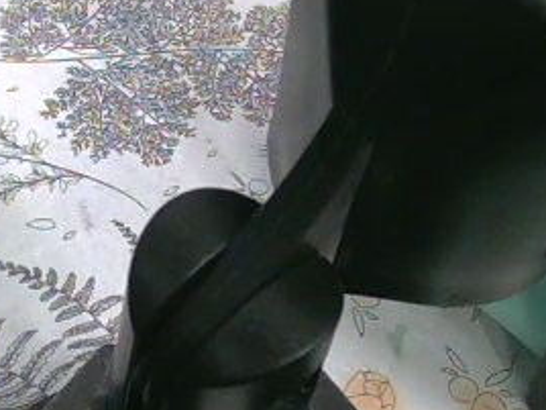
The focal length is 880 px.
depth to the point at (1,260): 10 in
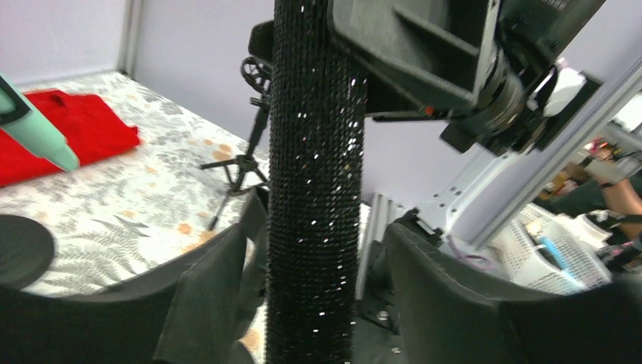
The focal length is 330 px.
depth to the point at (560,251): 37 in
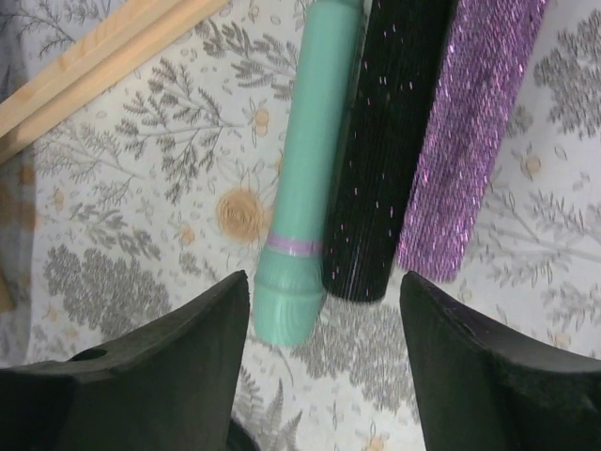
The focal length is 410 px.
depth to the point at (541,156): 8 in
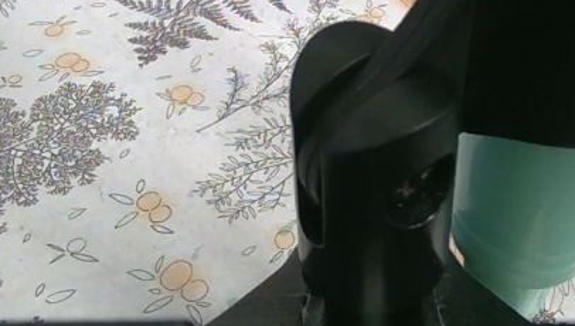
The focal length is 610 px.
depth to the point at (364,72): 3 in
